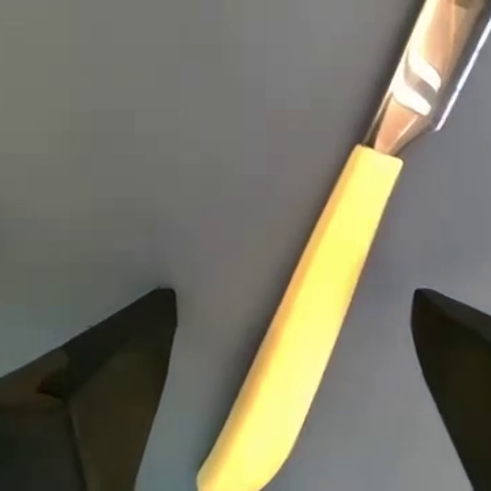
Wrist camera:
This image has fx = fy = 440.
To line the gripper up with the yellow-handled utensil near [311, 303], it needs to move 4 mm to the right.
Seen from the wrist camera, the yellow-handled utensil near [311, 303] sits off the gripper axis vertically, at 10 mm up.
